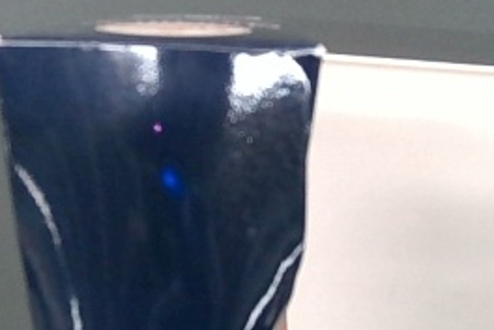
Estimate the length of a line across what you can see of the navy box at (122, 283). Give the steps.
Actual span ≈ 3.9 cm
Endpoints: (26, 281), (292, 287)
Apparent span = √((292 − 26)² + (287 − 281)²) = 266 px
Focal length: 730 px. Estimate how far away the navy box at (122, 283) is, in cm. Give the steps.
Distance from the camera = focal length × actual span ÷ apparent span = 730 × 3.9 ÷ 266 = 10.7 cm
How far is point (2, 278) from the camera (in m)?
0.422
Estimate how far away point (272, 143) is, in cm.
10.1
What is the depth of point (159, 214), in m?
0.098
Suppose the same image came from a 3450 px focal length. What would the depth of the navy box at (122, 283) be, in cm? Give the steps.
Distance from the camera = focal length × actual span ÷ apparent span = 3450 × 3.9 ÷ 266 = 50.6 cm
